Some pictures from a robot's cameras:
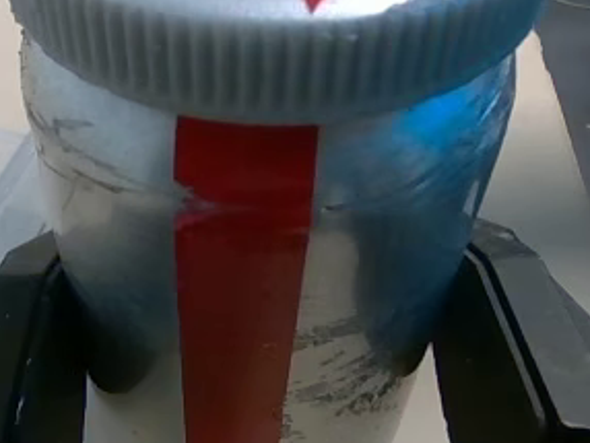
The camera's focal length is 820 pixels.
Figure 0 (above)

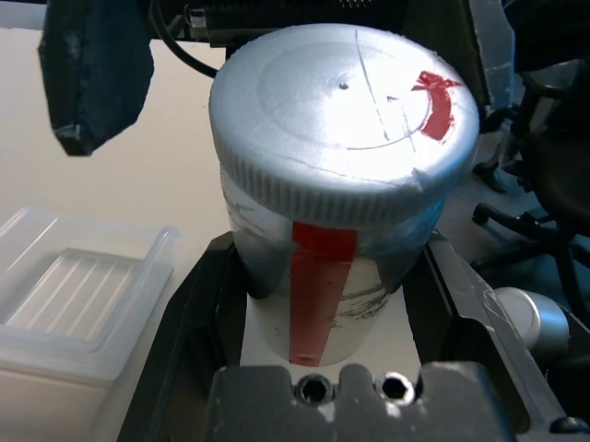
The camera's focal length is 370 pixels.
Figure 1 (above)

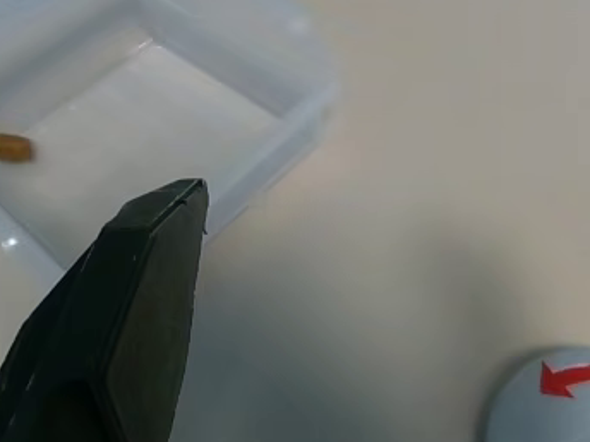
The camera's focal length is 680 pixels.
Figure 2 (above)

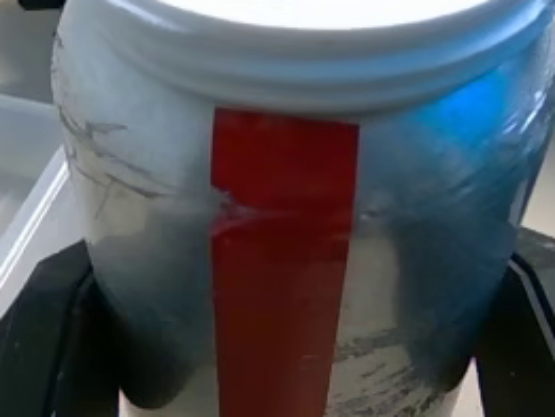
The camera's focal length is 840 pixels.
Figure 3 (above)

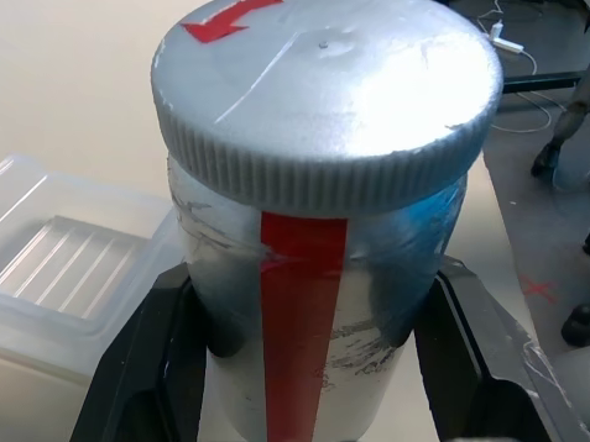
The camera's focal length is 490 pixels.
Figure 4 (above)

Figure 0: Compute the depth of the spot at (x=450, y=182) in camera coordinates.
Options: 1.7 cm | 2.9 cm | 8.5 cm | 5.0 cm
8.5 cm
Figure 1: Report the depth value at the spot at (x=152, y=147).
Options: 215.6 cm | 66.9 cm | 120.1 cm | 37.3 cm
37.3 cm
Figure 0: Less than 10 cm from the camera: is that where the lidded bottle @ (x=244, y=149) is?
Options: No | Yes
Yes
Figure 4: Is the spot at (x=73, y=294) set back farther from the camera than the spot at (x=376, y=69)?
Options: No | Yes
Yes
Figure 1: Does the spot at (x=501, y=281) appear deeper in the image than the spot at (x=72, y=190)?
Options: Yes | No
Yes
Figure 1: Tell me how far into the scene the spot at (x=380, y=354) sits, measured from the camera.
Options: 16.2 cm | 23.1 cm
23.1 cm
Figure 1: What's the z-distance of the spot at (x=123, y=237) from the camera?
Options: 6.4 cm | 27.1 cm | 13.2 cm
27.1 cm
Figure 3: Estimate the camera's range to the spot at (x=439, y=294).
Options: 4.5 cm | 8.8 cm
8.8 cm
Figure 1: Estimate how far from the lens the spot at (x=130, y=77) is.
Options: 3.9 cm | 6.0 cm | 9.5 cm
9.5 cm
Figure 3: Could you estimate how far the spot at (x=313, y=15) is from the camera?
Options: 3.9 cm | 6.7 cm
6.7 cm
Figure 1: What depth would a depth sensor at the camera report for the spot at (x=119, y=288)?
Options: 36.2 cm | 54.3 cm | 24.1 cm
24.1 cm
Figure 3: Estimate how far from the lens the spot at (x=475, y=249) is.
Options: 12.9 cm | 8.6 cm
8.6 cm
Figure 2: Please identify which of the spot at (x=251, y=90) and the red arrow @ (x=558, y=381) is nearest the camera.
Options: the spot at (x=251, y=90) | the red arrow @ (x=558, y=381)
the red arrow @ (x=558, y=381)
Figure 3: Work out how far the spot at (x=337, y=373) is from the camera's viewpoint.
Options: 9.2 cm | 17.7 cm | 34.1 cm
9.2 cm
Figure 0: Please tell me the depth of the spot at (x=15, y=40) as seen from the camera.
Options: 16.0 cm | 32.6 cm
32.6 cm
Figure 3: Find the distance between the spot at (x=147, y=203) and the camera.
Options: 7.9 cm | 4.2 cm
7.9 cm
